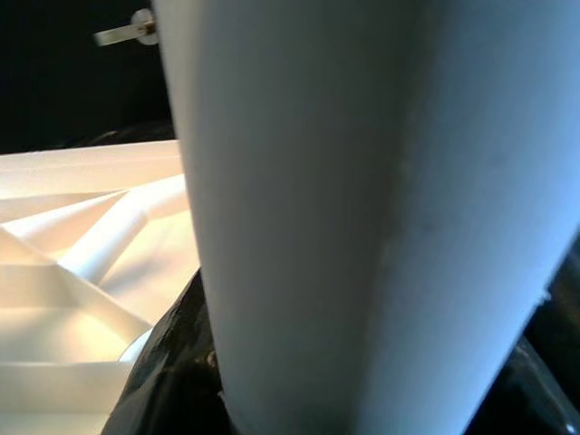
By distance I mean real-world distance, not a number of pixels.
Straight-line distance, pixel column 398, row 83 to pixel column 426, row 105: 0.4 cm.
Between pixel column 426, row 105 and pixel column 203, row 319, the one that lies farther from the camera is pixel column 203, row 319.
The camera is separated from pixel column 385, row 265 by 4.9 cm.
Relative to the camera, pixel column 468, row 170 sits at a depth of 4.4 cm.
The depth at pixel column 398, row 83 is 4.0 cm.
The distance between the camera and pixel column 180, row 308 comes out to 6.8 cm.
The distance between the camera and pixel column 374, row 285 comes out to 5.1 cm.
